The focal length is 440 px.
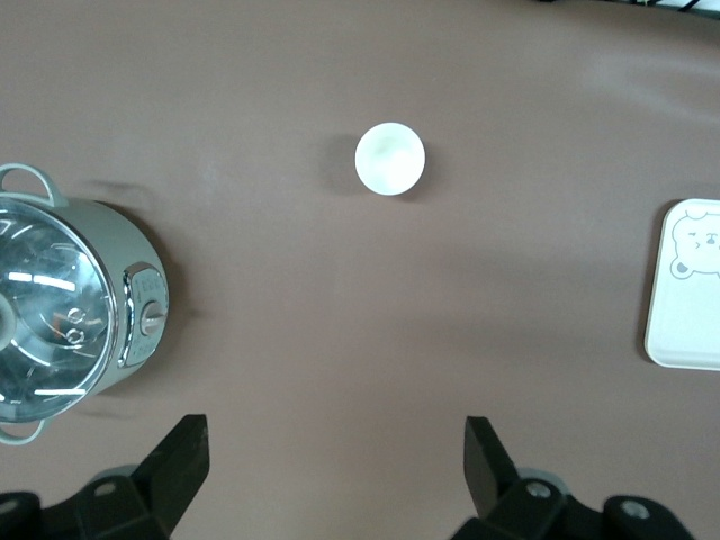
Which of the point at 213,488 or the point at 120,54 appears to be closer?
the point at 120,54

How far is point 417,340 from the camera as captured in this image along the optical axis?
58.4 centimetres

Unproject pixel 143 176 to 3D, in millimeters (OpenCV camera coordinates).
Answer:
(-286, -129, 564)

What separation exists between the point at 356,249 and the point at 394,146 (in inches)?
5.55

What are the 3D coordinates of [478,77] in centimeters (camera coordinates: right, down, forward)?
(14.4, -24.8, 54.3)

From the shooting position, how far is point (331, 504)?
24.16 inches

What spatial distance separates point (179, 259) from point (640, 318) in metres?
0.618

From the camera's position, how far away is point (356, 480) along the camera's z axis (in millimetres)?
609

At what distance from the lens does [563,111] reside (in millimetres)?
547

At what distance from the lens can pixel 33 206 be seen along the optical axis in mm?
437

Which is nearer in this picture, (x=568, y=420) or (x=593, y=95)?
(x=593, y=95)

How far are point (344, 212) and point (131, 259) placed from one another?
25.9 centimetres

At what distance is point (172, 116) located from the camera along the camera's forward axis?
0.554 m

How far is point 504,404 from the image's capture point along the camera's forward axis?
23.33 inches

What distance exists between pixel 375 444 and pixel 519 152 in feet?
1.426

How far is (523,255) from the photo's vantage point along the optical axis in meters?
0.569
